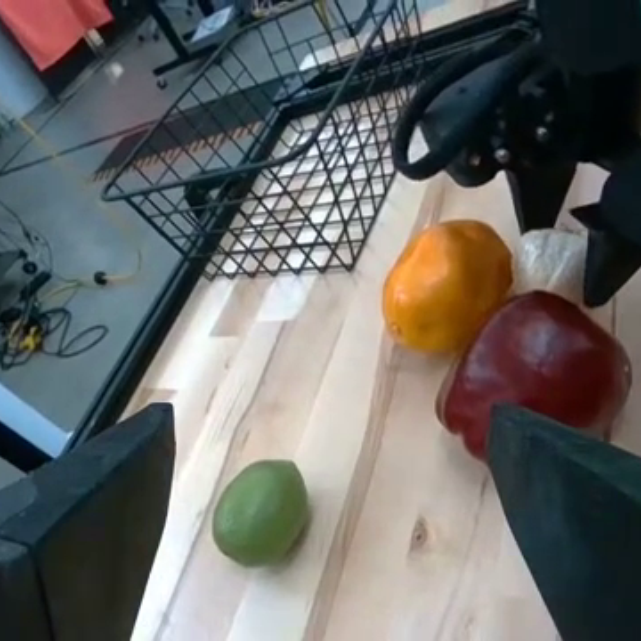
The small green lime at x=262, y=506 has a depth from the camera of 12.0 in.
